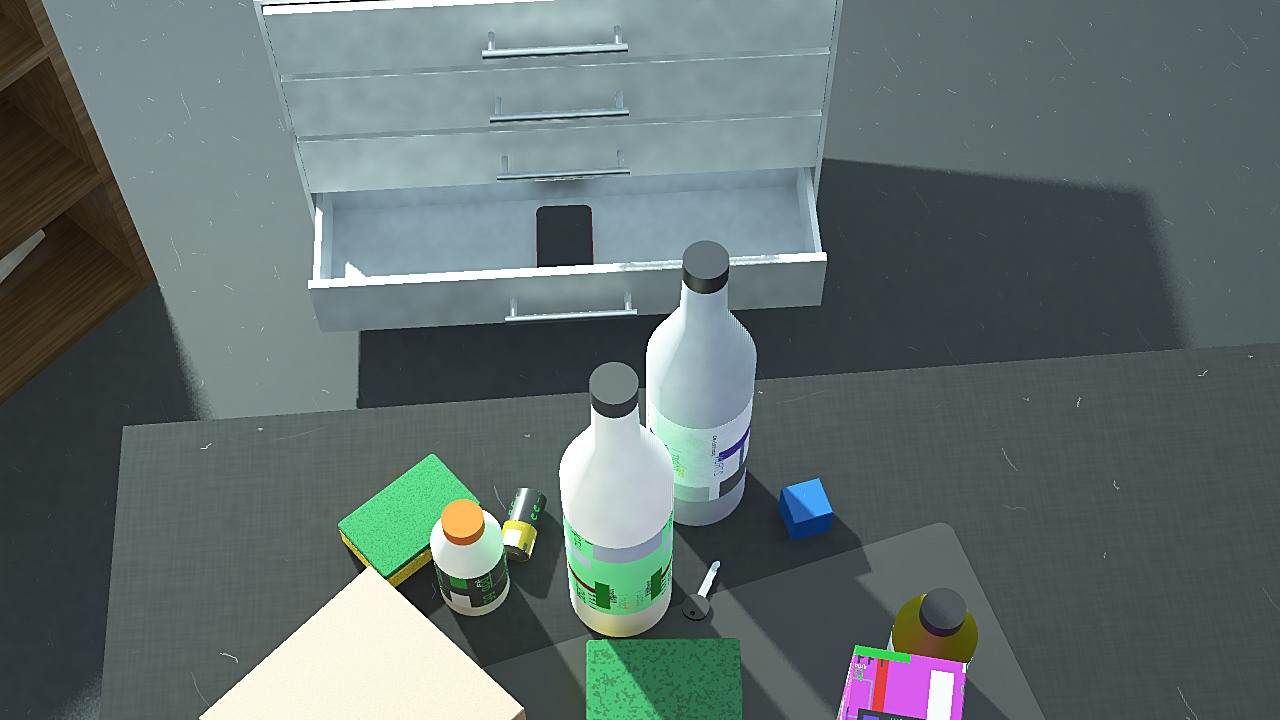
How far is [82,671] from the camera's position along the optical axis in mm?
2121

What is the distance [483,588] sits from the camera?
50.97 inches

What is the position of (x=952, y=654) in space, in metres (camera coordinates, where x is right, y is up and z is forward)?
(0.211, -0.199, 1.204)

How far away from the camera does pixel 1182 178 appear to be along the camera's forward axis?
2.500 m

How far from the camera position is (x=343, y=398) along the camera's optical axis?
7.605ft

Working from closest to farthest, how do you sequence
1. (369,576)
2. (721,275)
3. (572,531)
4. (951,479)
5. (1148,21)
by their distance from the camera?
(721,275), (572,531), (369,576), (951,479), (1148,21)

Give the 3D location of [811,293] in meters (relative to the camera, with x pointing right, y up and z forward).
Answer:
(0.214, 0.083, 2.224)

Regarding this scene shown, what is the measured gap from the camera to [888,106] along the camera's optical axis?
2571mm

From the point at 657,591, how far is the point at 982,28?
1.599 m

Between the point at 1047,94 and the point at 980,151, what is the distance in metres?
0.150

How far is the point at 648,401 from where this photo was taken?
126.5cm

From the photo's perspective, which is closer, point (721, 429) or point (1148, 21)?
point (721, 429)

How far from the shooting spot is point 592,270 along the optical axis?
2157 mm

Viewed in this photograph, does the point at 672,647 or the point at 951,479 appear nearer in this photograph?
the point at 672,647

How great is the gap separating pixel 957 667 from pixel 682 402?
0.259m

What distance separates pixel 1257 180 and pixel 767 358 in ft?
2.476

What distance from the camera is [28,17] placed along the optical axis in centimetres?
197.3
